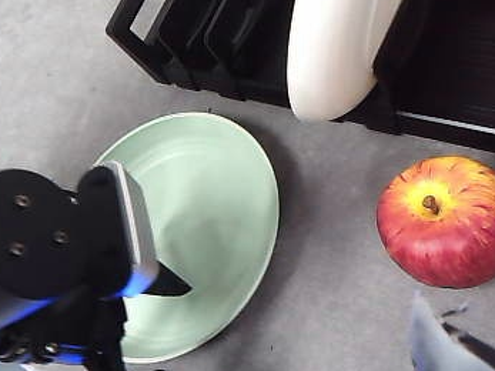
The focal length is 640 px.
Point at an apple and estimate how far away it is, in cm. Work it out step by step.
Location: (448, 226)
Endpoints: (447, 157), (447, 286)
Apparent span = 286 - 157 = 129 px
True span ~ 7.0 cm
Distance from the camera = focal length * true span / apparent span = 640 * 7.0 / 129 = 34.7 cm
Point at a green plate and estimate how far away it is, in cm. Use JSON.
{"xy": [204, 176], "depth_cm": 51.7}
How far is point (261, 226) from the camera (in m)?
0.470
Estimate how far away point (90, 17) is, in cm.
67.6
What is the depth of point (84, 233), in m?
0.279
